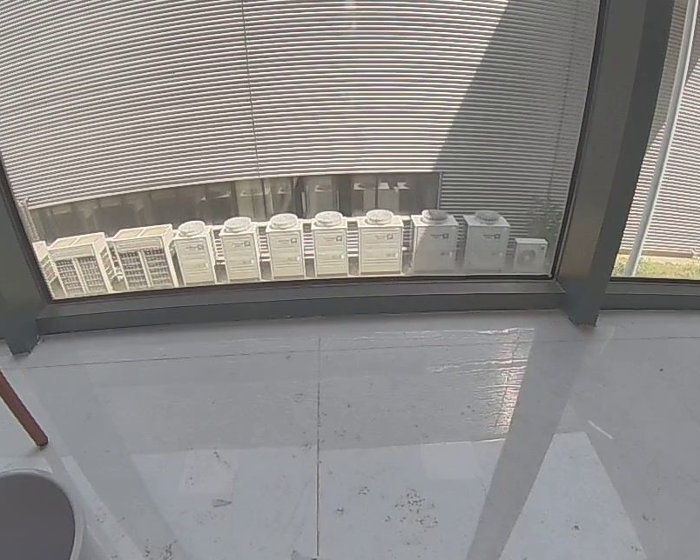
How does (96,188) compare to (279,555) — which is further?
(96,188)

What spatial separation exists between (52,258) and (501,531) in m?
1.097

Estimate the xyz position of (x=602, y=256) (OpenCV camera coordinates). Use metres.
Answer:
(0.527, -0.068, 0.875)

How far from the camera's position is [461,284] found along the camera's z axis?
1.017 m

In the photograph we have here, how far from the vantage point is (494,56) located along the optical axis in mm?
832

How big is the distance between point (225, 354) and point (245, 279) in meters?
0.194

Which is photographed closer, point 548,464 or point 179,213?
point 548,464

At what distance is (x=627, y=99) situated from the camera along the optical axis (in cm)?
74.4

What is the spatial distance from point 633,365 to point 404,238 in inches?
22.10

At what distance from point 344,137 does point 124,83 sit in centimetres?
44.4

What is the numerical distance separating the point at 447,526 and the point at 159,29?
97.7 centimetres

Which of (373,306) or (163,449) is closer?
(163,449)

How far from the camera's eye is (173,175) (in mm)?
911

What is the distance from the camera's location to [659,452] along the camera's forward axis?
626 millimetres

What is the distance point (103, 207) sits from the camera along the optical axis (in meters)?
0.929

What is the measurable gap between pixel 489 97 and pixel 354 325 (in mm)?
546

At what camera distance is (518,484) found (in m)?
0.604

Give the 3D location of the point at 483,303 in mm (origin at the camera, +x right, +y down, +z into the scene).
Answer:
(301, 46, 993)

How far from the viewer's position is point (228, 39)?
0.798 metres

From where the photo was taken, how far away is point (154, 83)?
2.699 ft

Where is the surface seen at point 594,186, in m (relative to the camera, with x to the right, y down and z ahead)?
(0.501, -0.211, 0.872)
